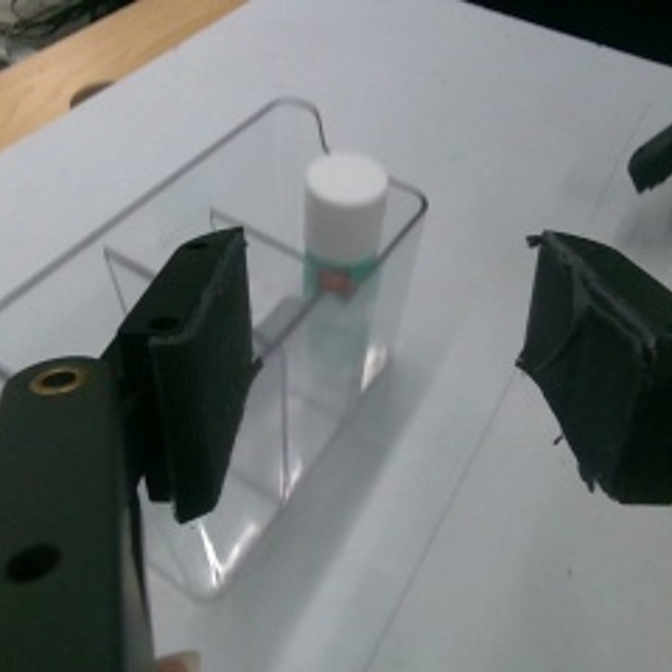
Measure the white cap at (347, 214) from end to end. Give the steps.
Physical span ≈ 3.4 cm
Edges: (347, 155), (347, 261)
Span in pixels = 261 - 155 = 106 px
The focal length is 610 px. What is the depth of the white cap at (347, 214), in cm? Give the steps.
Distance = focal length * physical span / span in pixels = 610 * 3.4 / 106 = 19.6 cm
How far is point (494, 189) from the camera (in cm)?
35.0
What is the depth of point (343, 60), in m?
0.434
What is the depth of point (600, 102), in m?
0.419
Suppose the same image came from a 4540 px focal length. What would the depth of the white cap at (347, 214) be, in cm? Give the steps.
Distance = focal length * physical span / span in pixels = 4540 * 3.4 / 106 = 145.6 cm
